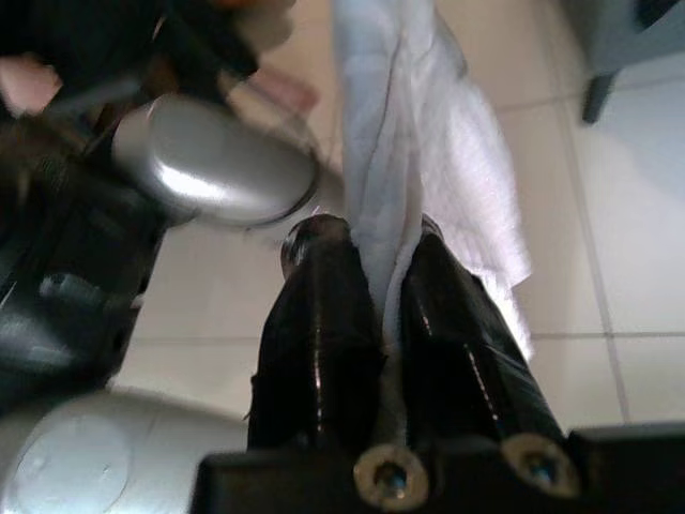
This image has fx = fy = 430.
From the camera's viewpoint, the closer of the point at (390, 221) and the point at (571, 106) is the point at (390, 221).
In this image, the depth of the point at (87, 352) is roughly 235 mm.
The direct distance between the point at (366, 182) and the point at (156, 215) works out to 255 mm.
